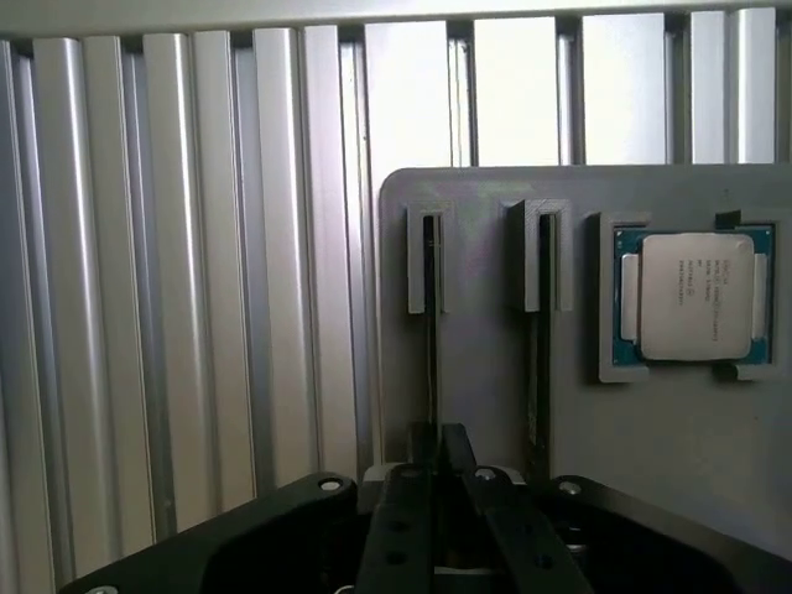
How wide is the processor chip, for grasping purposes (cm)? 3.8
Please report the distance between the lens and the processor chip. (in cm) 15.9
